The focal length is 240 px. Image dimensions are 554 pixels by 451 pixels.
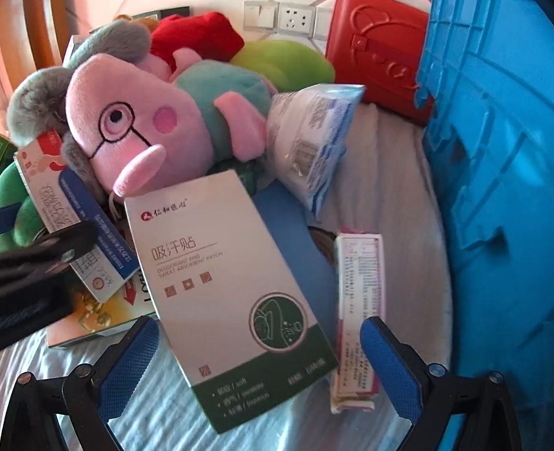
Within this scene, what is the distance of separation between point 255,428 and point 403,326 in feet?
0.42

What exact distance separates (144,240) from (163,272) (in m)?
0.02

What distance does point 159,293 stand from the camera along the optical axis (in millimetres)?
102

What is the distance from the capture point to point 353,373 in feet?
0.37

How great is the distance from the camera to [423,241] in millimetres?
203

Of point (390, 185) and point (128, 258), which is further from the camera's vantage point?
point (390, 185)

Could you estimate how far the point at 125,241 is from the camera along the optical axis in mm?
133

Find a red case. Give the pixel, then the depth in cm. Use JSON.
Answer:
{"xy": [375, 55], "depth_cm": 32.1}

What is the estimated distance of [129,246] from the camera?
0.13 metres

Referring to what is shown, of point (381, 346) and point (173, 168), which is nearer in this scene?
point (381, 346)

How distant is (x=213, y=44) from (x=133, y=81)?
149 millimetres

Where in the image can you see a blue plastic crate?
(502, 174)

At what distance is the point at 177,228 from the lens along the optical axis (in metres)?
0.12

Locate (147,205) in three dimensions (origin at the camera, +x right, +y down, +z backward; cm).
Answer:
(-7.3, -1.3, -12.4)

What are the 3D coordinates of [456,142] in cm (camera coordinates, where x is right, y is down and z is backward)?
(15.1, -7.3, -15.5)

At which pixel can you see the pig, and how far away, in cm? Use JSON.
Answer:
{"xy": [138, 134], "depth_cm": 11.6}

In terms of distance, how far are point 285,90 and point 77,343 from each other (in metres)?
0.31

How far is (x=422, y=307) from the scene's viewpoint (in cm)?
16.4

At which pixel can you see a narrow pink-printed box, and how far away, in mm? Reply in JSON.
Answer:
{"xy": [359, 313], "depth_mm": 126}

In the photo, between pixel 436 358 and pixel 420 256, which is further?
pixel 420 256

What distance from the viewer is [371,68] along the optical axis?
13.52 inches
